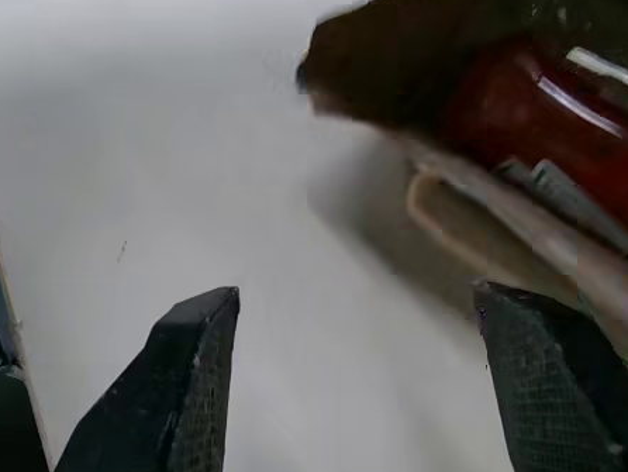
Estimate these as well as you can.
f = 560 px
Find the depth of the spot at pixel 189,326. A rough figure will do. Maybe 8 cm.
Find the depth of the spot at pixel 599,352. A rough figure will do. Maybe 7 cm.
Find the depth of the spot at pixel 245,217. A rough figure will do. Maybe 23 cm.
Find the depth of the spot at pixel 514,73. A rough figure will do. Maybe 22 cm.
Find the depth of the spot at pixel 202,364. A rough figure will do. Maybe 7 cm.
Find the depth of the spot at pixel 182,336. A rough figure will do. Maybe 7 cm.
